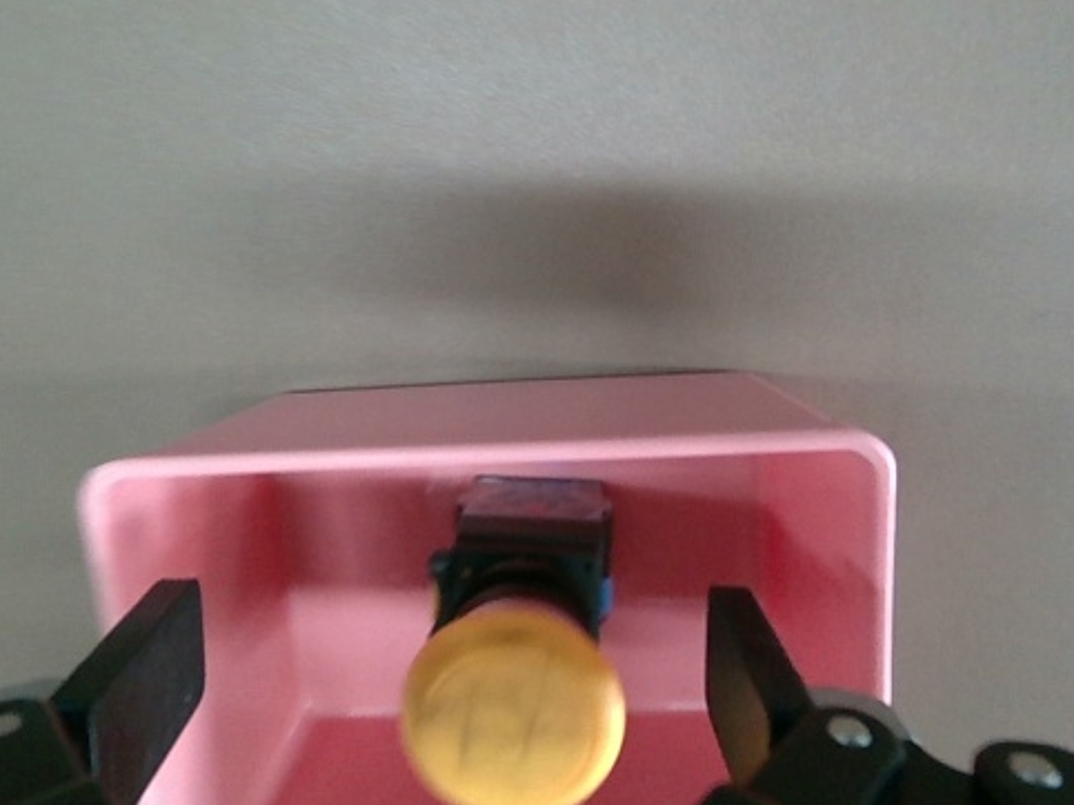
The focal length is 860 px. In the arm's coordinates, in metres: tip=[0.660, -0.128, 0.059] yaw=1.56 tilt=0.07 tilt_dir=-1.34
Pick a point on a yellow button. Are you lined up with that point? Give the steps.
Yellow button: pixel (516, 708)
Spot straight below the gripper: (462, 608)
Error right in the image ≈ 0.012 m
Error up in the image ≈ -0.008 m
Image right, in the arm's axes = (cos(yaw), sin(yaw)) = (cos(1.56), sin(1.56)) = (0.011, 1.000)
Image up, in the arm's axes = (-sin(yaw), cos(yaw)) = (-1.000, 0.011)
Move = error right × image right + error up × image up = 0.012 × (0.011, 1.000) + (-0.008) × (-1.000, 0.011) = (0.008, 0.012) m
New position = tip + move = (0.660, -0.128) + (0.008, 0.012) = (0.668, -0.116) m
Length of the move = √(0.008² + 0.012²) = 0.014 m
Lined up (within 0.02 m)? 0.014 < 0.02, so yes
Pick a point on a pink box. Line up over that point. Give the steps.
Pink box: pixel (307, 508)
Spot straight below the gripper: (462, 608)
Error right in the image ≈ -0.048 m
Error up in the image ≈ -0.005 m (measured parallel to the ground, though from here the point appears above the landing spot)
Image right, in the arm's axes = (cos(yaw), sin(yaw)) = (cos(1.56), sin(1.56)) = (0.011, 1.000)
Image up, in the arm's axes = (-sin(yaw), cos(yaw)) = (-1.000, 0.011)
Move = error right × image right + error up × image up = -0.048 × (0.011, 1.000) + (-0.005) × (-1.000, 0.011) = (0.004, -0.048) m
New position = tip + move = (0.660, -0.128) + (0.004, -0.048) = (0.664, -0.176) m
Length of the move = √(0.004² + (-0.048)²) = 0.048 m
Lined up to begin with (within 0.02 m)? 0.048 ≥ 0.02, so no
